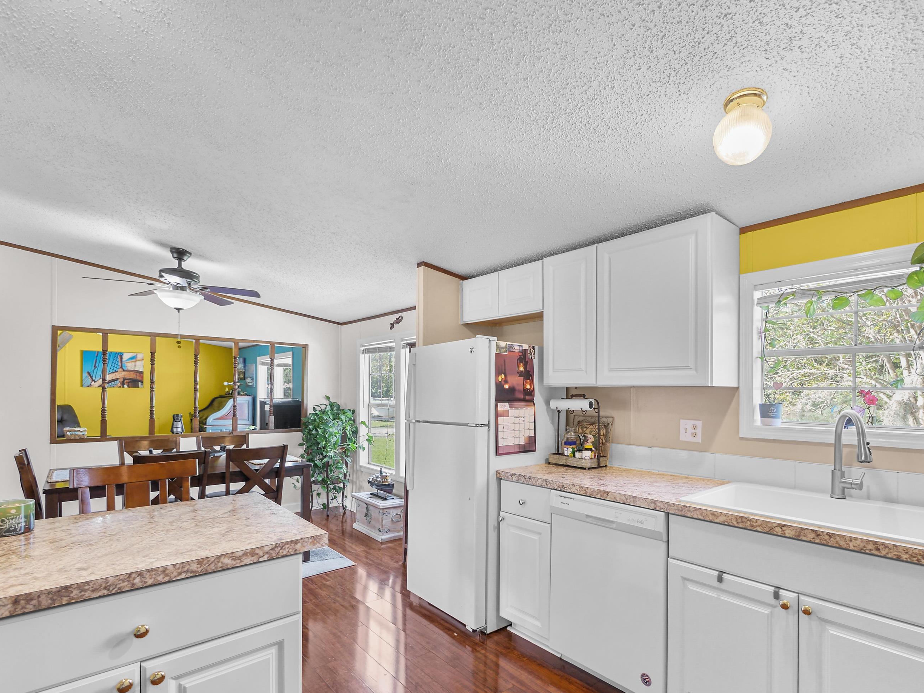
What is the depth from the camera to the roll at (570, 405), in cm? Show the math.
Edges: (549, 404), (598, 404)
True span parallel to the image plane ≈ 29.0 cm
Span in pixels = 598 - 549 = 49 px
Focal length ≈ 440 px
Distance = focal length · true span / span in pixels = 440 · 29.0 / 49 = 260.4 cm
